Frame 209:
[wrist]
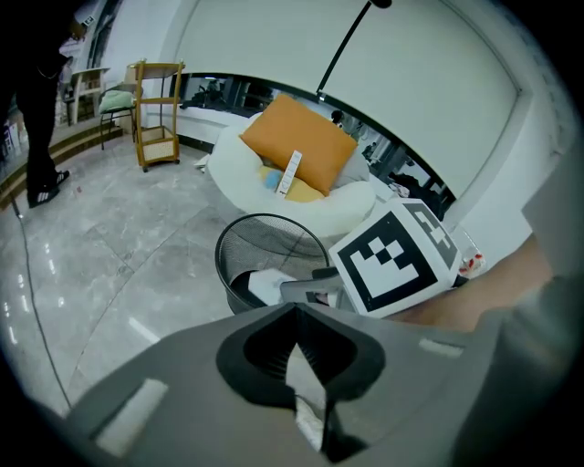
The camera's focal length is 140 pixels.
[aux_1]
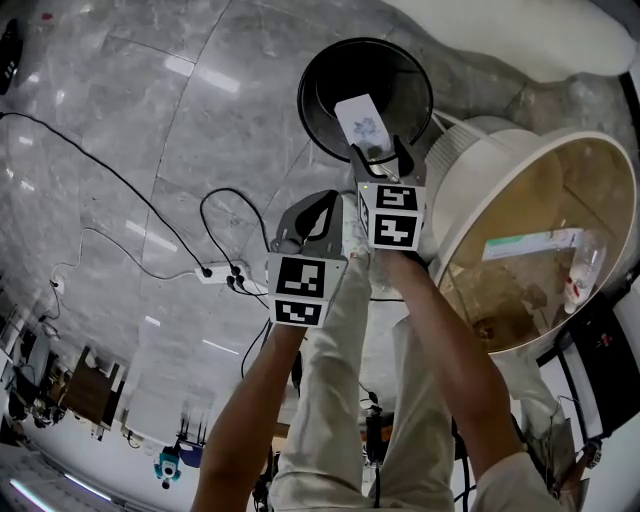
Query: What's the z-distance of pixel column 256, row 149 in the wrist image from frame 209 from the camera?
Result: I'd say 58.2cm.
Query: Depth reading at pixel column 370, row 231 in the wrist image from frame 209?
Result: About 8.5cm from the camera.
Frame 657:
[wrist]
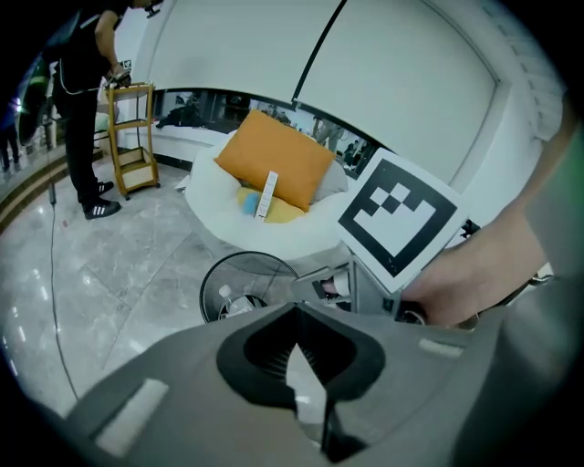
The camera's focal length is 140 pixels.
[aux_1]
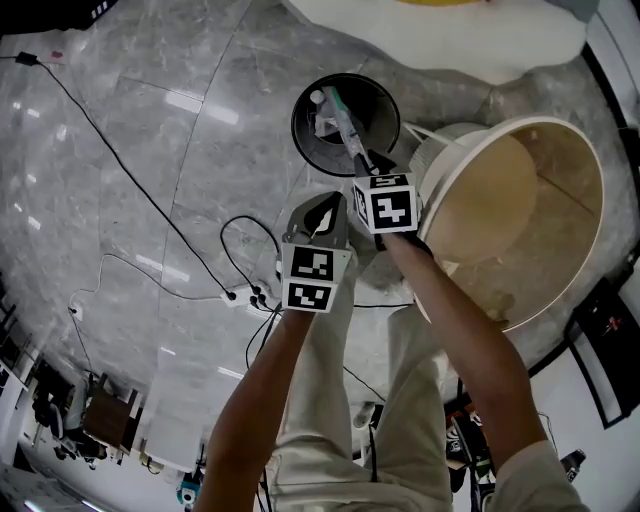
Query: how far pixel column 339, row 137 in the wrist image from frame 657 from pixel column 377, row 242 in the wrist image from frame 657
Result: Around 160.9cm.
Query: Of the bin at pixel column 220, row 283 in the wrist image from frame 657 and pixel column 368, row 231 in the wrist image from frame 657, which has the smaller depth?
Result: Looks like pixel column 368, row 231 in the wrist image from frame 657.
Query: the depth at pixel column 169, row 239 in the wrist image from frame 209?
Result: The camera is 43.0cm from pixel column 169, row 239 in the wrist image from frame 209.
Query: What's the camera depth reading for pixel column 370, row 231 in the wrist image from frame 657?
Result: 9.4cm or so.
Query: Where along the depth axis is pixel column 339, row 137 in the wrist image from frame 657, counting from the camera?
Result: 124.3cm or so.
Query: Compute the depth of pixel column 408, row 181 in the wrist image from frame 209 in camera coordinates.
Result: Close to 126.2cm.
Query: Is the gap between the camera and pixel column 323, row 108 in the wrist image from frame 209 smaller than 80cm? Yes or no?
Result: no
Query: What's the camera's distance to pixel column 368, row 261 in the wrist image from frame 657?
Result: 9.4cm or so.
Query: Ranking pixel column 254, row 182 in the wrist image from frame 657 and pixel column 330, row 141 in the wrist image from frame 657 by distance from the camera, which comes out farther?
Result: Pixel column 330, row 141 in the wrist image from frame 657, by depth.
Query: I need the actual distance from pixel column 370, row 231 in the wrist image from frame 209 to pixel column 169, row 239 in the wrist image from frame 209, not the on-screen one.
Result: They're about 64.0cm apart.
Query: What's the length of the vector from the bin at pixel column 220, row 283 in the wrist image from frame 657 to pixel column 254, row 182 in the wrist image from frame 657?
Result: Around 48.2cm.
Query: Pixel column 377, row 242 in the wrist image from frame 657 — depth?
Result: About 9.0cm from the camera.
